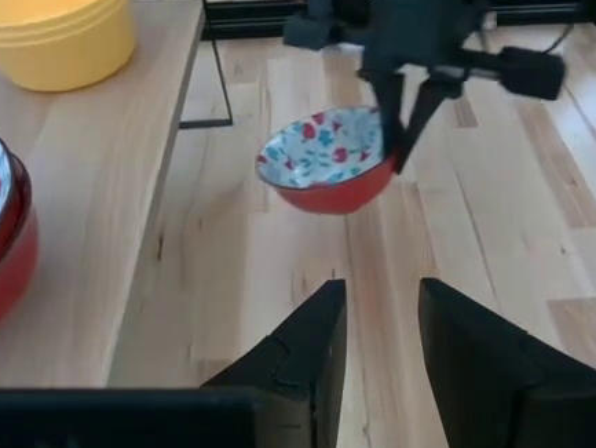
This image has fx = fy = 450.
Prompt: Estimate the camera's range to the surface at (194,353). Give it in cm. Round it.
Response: approximately 37 cm

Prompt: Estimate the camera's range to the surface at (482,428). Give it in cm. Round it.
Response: approximately 7 cm

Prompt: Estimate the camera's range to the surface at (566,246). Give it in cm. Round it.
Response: approximately 39 cm

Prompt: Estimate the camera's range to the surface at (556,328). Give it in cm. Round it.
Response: approximately 35 cm

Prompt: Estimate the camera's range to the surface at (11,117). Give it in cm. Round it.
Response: approximately 33 cm

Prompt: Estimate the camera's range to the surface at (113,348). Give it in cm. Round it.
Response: approximately 22 cm

